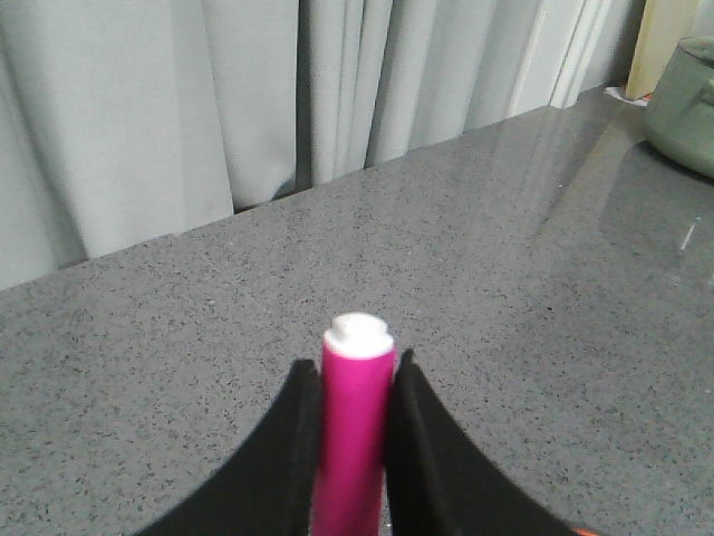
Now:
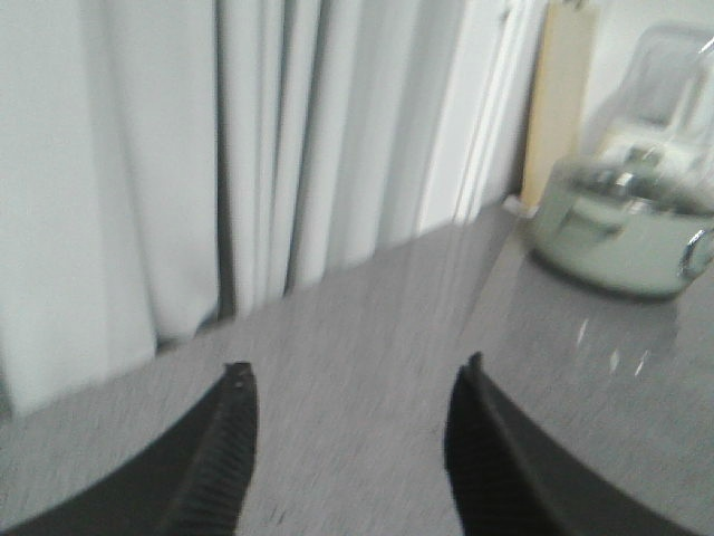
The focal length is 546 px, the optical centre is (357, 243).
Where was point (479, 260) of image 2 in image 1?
[578, 148]
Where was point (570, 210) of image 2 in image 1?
[703, 88]
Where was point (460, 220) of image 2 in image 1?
[556, 105]
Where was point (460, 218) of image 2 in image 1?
[556, 103]
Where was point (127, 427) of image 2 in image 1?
[207, 279]
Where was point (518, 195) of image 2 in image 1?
[622, 84]
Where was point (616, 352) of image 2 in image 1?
out of view
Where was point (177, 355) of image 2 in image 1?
[256, 216]
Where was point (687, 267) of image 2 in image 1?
out of view
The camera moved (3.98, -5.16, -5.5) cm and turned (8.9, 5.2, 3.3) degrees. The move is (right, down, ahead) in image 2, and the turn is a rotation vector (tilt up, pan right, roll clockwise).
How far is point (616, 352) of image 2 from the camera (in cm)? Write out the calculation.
In image 1: out of view, so can't triangulate
Estimated depth ≈ 65.2 cm
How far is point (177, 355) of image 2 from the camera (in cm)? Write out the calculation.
In image 1: (256, 216)
Lens distortion: small
Corrected for the turn = (256, 216) rotated by (-8.9, -5.2, -3.3) degrees = (204, 309)
Parallax in y = 309 - 355 = -46 px
Pixels from centre = 309 - 243 = 66 px
Depth = (focal length * move down - pixels from centre * move ahead) / parallax = (546 * (-5.16) - 66 * (-5.5)) / (-46) = (-2817.36 - (-363)) / (-46) = -2454.36 / (-46) = 53.4 cm
